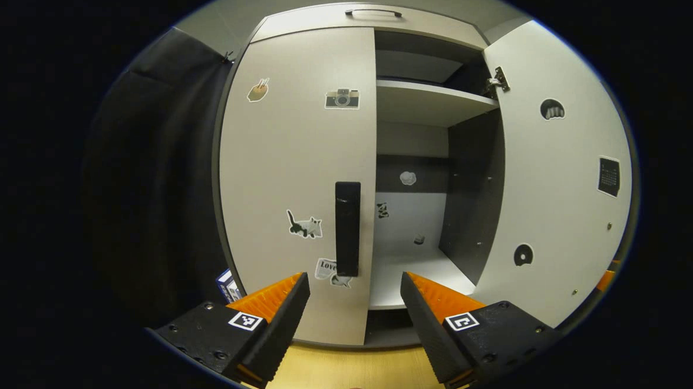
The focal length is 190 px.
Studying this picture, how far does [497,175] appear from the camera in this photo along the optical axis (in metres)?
0.274

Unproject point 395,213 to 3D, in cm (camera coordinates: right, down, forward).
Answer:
(15.0, 6.8, 55.9)

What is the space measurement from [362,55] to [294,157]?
0.212 m

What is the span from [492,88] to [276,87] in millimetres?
391

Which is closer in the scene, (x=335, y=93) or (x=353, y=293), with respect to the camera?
(x=335, y=93)

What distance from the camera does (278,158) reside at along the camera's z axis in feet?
0.830

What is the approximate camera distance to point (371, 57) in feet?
0.707

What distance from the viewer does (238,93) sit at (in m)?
0.240

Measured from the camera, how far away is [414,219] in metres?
0.556

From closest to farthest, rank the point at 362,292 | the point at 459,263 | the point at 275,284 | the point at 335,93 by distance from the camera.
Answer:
the point at 275,284 < the point at 335,93 < the point at 362,292 < the point at 459,263

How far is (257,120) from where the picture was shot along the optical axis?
24.6 cm

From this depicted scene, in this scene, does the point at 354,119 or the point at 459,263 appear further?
the point at 459,263

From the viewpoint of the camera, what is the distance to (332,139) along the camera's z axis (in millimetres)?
243

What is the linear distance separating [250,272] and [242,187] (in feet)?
0.600

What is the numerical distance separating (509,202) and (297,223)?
357mm

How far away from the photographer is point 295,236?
27.2 cm

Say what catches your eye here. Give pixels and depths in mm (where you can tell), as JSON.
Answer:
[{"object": "shelf", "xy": [434, 99], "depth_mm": 288}, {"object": "shoe cabinet", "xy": [356, 23]}, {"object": "pale cabinet floor", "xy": [412, 267], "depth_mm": 447}]

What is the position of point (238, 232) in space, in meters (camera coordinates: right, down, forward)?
(-0.186, 0.073, 0.279)
